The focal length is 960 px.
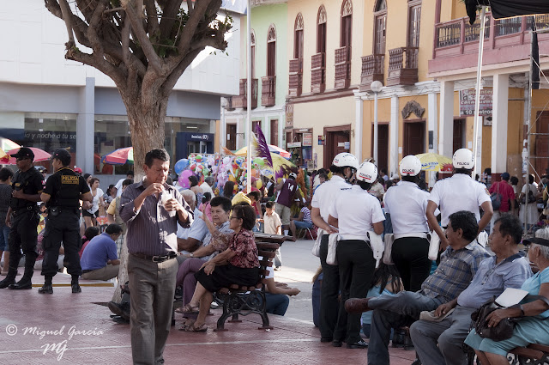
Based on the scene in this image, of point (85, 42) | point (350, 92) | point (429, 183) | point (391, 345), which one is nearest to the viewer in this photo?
point (391, 345)

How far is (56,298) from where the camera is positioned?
1299 centimetres

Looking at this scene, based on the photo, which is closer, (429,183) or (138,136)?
(138,136)

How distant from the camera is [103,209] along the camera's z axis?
23312mm

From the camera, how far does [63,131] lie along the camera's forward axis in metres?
30.9

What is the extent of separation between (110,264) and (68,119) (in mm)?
16678

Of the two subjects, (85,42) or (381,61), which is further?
(381,61)

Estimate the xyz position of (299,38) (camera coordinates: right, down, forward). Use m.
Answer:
(1.09, -6.22, 41.59)

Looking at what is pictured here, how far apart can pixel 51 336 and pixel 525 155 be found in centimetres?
1582

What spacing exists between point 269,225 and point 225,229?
7919 mm

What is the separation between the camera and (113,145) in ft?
105

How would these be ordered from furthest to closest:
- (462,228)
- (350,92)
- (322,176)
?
(350,92)
(322,176)
(462,228)

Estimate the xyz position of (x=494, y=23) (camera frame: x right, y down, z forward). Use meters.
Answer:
(6.28, -4.53, 27.53)

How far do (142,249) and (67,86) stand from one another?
2335 cm

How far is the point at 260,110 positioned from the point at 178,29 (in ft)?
109

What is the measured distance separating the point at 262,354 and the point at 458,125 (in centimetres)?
2352

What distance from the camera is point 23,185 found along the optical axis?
44.9 feet

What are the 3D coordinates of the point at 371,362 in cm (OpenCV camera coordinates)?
(82, 152, 815)

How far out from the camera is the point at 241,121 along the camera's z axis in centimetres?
4575

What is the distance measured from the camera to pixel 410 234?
33.2 ft

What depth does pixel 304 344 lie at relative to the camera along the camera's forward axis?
9945 mm

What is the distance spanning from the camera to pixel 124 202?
7.89 metres

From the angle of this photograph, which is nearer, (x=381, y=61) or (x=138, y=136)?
(x=138, y=136)
